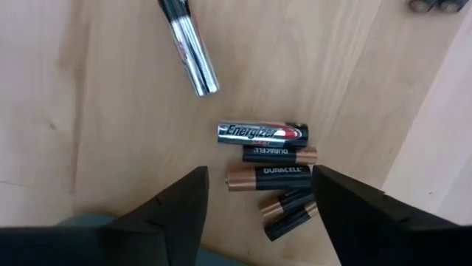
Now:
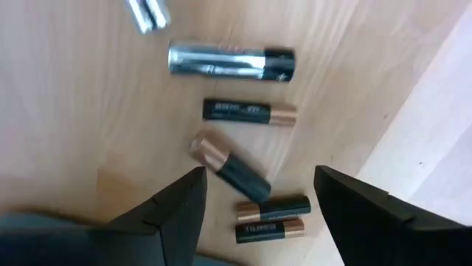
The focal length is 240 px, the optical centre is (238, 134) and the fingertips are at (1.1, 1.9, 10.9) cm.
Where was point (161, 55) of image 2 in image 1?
[209, 112]
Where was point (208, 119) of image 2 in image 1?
[245, 161]
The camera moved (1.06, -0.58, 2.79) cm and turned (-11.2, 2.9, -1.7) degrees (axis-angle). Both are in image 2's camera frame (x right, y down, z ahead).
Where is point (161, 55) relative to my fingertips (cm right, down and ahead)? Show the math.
Match in image 1: (209, 112)
Lens distortion: small
Without the rotation = (209, 112) rotated by (11.2, -2.9, 1.7) degrees = (197, 62)
Disparity in x = 197 - 161 = 36 px
Pixels from centre = 197 - 238 = -41 px
Depth = (focal length · move right - pixels from centre · move ahead) / disparity = (240 · 1.06 - (-41) · 2.79) / 36 = (254.4 - (-114.39)) / 36 = 368.79 / 36 = 10.2 cm
Right of the camera = (x - centre x) · depth / focal length = (161 - 238) · 10.2 / 240 = -3.3 cm
Down from the camera = (y - centre y) · depth / focal length = (55 - 134) · 10.2 / 240 = -3.4 cm
Offset = (right, down, depth) - fingertips = (-3.3, -3.4, 10.2) - (1.1, 1.9, 10.9) = (-4.4, -5.3, -0.7) cm
Would closing now pinch that exact spot? no
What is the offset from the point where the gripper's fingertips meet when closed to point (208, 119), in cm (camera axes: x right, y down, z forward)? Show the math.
Match in image 1: (245, 161)
Lens distortion: small
Without the rotation = (245, 161) rotated by (11.2, -2.9, 1.7) degrees = (233, 114)
Disparity in x = 233 - 208 = 25 px
Pixels from centre = 233 - 238 = -5 px
Depth = (focal length · move right - pixels from centre · move ahead) / disparity = (240 · 1.06 - (-5) · 2.79) / 25 = (254.4 - (-13.95)) / 25 = 268.35 / 25 = 10.7 cm
Right of the camera = (x - centre x) · depth / focal length = (208 - 238) · 10.7 / 240 = -1.3 cm
Down from the camera = (y - centre y) · depth / focal length = (119 - 134) · 10.7 / 240 = -0.7 cm
Offset = (right, down, depth) - fingertips = (-1.3, -0.7, 10.7) - (1.1, 1.9, 10.9) = (-2.4, -2.6, -0.2) cm
Would closing now pinch that exact spot? no
